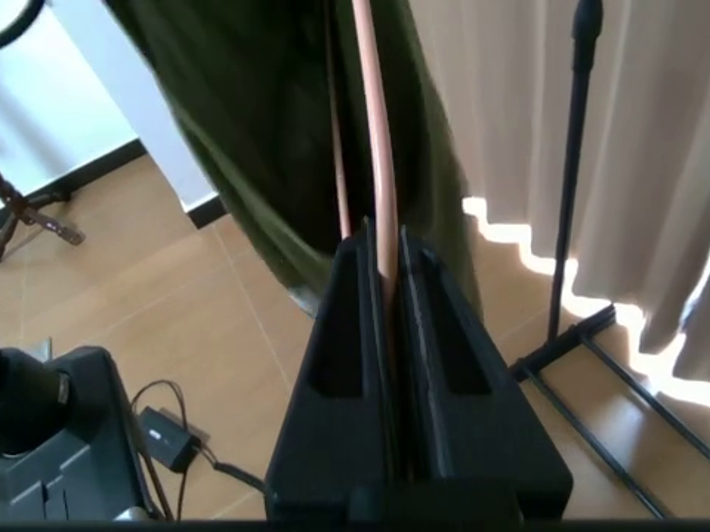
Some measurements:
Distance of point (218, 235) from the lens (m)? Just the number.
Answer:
1.852
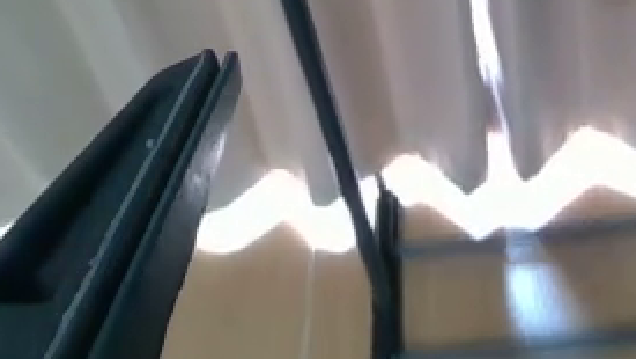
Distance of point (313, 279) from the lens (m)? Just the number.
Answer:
1.080
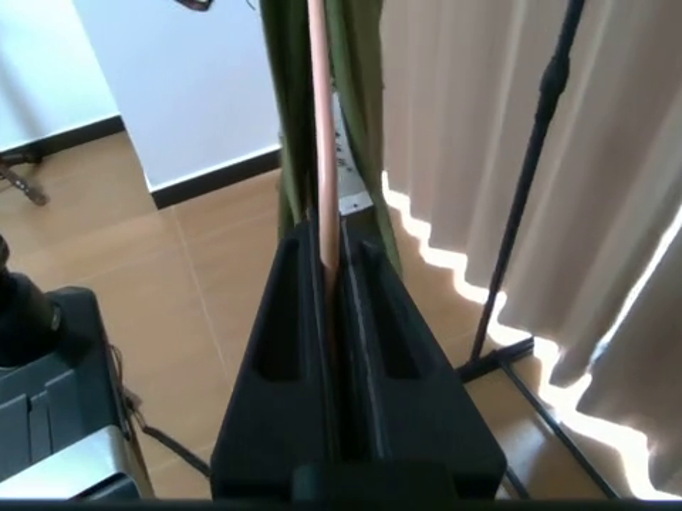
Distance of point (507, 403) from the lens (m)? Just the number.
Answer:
1.158
